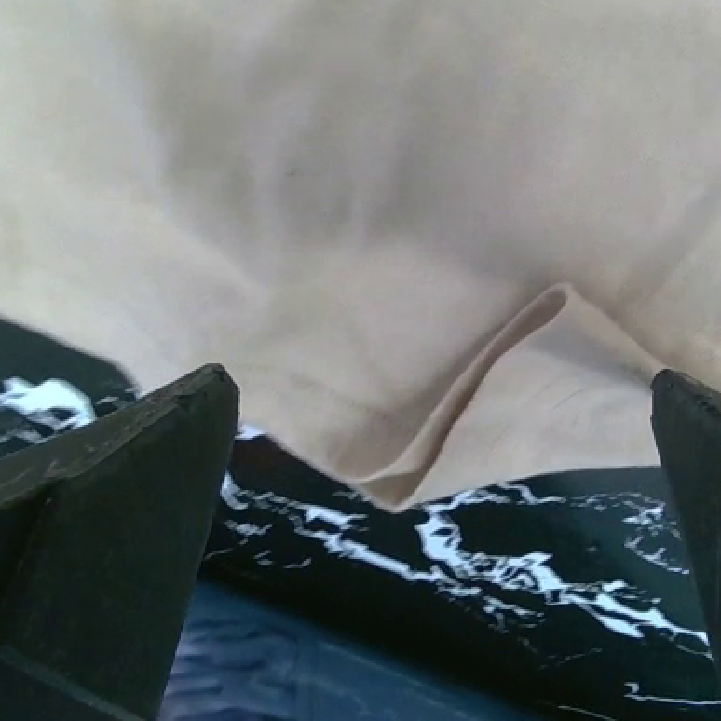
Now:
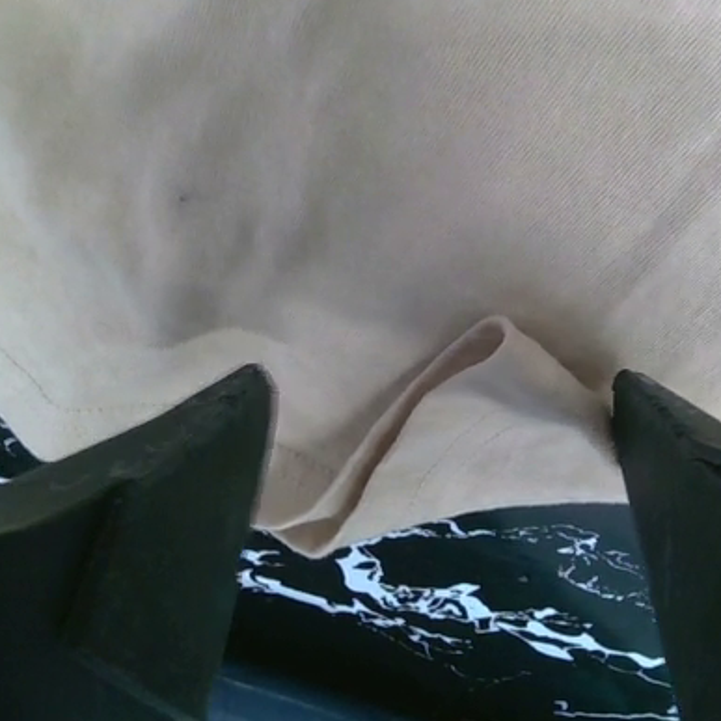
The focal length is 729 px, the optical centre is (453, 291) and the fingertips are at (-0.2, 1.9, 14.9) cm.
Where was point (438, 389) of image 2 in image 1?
[510, 352]
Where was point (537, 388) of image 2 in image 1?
[601, 350]
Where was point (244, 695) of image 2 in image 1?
[334, 658]
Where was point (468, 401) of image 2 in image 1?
[538, 363]
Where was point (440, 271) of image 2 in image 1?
[511, 240]
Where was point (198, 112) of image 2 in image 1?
[306, 100]
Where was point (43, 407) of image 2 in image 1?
[165, 367]
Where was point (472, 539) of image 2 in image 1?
[542, 506]
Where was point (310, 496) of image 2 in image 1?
[393, 453]
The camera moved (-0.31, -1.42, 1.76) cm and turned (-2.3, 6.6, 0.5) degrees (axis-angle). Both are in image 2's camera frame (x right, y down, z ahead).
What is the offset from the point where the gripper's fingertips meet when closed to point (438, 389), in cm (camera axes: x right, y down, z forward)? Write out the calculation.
Match in image 1: (510, 352)
Lens distortion: small
Corrected for the turn = (510, 352) rotated by (2.3, -6.6, -0.5) degrees = (426, 322)
Disparity in y = 322 - 389 = -67 px
Pixels from centre = 322 - 291 = 31 px
Depth = (focal length · move down - pixels from centre · move ahead) / disparity = (729 · (-1.42) - 31 · 1.76) / (-67) = (-1035.18 - 54.56) / (-67) = -1089.74 / (-67) = 16.3 cm
Right of the camera = (x - centre x) · depth / focal length = (438 - 453) · 16.3 / 729 = -0.3 cm
Down from the camera = (y - centre y) · depth / focal length = (389 - 291) · 16.3 / 729 = 2.2 cm
From the fingertips = (right, down, depth) - fingertips = (-0.3, 2.2, 16.3) - (-0.2, 1.9, 14.9) = (-0.1, 0.3, 1.4) cm
Would closing now pinch that exact spot? maybe
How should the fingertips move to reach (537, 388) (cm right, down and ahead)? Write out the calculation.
Match in image 1: (601, 350)
Lens distortion: small
Corrected for the turn = (601, 350) rotated by (2.3, -6.6, -0.5) degrees = (515, 319)
Disparity in y = 319 - 388 = -69 px
Pixels from centre = 319 - 291 = 28 px
Depth = (focal length · move down - pixels from centre · move ahead) / disparity = (729 · (-1.42) - 28 · 1.76) / (-69) = (-1035.18 - 49.28) / (-69) = -1084.46 / (-69) = 15.7 cm
Right of the camera = (x - centre x) · depth / focal length = (537 - 453) · 15.7 / 729 = 1.8 cm
Down from the camera = (y - centre y) · depth / focal length = (388 - 291) · 15.7 / 729 = 2.1 cm
From the fingertips = (right, down, depth) - fingertips = (1.8, 2.1, 15.7) - (-0.2, 1.9, 14.9) = (2.0, 0.2, 0.8) cm
Would closing now pinch that exact spot? maybe
